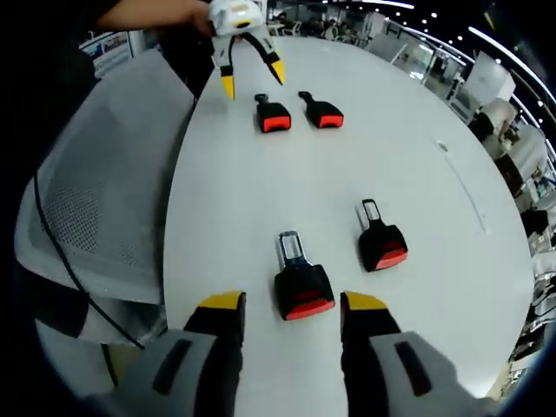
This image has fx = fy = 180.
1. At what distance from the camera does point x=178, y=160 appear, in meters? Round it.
0.25 m
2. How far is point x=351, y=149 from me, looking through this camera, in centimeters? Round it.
28 cm
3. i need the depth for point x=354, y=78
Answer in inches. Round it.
19 in
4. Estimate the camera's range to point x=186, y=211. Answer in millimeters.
208 mm
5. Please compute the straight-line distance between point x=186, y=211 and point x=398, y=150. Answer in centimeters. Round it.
37 cm
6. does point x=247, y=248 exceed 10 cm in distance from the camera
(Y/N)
Y
